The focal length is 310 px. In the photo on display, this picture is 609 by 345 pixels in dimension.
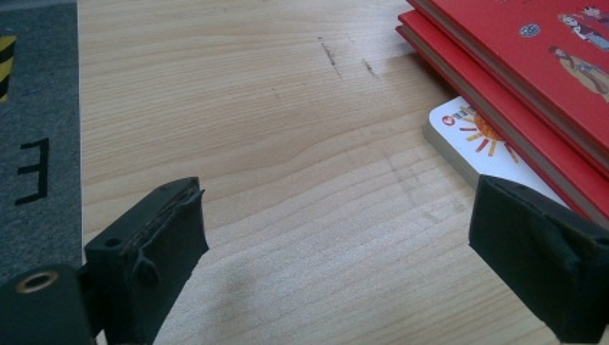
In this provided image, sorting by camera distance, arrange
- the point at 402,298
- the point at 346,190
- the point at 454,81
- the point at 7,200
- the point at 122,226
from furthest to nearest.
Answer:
1. the point at 7,200
2. the point at 454,81
3. the point at 346,190
4. the point at 402,298
5. the point at 122,226

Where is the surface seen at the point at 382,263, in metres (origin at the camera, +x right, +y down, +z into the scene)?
(0.034, 0.040, 0.135)

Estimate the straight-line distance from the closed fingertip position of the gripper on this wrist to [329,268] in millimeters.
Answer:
39

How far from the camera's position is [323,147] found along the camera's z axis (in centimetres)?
16.6

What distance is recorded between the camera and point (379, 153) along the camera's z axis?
0.542 ft

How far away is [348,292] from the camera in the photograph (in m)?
0.13

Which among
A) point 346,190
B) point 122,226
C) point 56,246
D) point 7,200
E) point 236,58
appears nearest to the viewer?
point 122,226

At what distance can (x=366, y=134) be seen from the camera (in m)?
0.17

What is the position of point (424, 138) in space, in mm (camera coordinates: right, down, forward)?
(66, -19, 172)

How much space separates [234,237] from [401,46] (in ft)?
0.55

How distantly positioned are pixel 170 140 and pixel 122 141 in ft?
0.08

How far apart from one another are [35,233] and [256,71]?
0.88m

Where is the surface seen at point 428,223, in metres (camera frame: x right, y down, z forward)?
(0.058, 0.024, 0.146)

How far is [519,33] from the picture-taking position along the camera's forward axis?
16.8cm

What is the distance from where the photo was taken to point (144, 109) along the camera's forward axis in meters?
0.17

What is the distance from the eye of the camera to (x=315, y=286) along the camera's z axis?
130mm

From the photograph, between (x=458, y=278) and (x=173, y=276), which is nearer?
(x=173, y=276)

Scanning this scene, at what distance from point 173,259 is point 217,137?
0.327 feet

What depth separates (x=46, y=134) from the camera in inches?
35.69

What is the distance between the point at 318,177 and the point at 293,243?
0.04 m

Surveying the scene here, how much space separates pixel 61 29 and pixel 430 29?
1436 mm

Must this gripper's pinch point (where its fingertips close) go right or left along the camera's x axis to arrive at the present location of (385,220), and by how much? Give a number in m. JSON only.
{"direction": "right", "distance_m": 0.028}

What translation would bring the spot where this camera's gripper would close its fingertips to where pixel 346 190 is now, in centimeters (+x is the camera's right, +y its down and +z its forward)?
(1.1, 0.1, 3.9)

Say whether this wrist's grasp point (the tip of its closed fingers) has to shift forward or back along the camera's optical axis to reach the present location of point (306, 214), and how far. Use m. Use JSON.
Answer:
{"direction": "forward", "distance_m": 0.032}

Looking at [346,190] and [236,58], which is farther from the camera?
[236,58]

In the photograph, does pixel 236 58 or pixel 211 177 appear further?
pixel 236 58

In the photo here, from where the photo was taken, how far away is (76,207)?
0.80m
